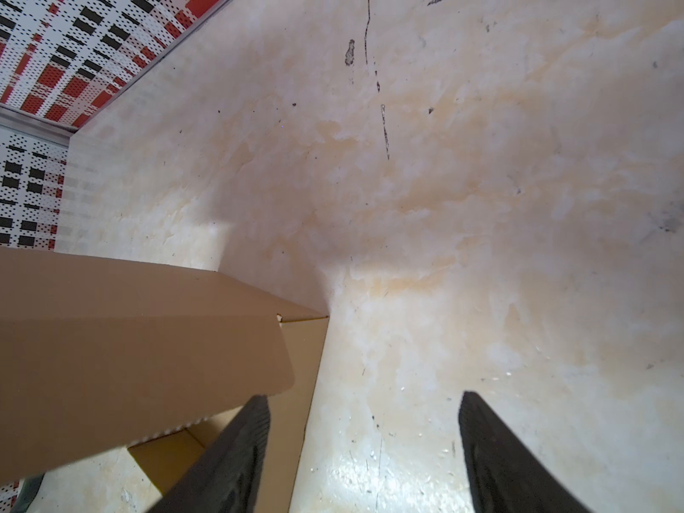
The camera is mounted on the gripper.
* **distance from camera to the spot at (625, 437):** 121 mm
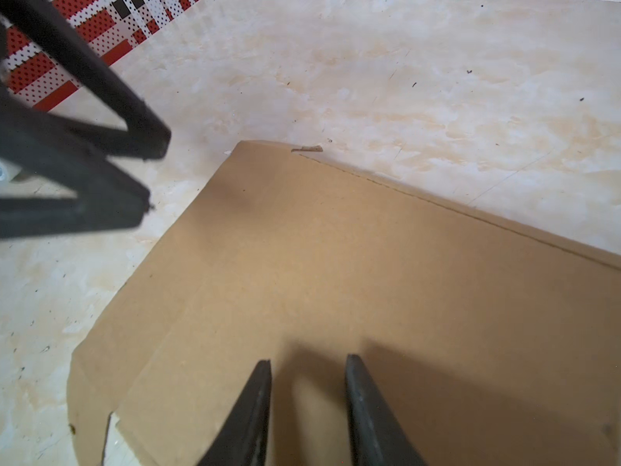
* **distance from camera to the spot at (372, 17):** 309 mm
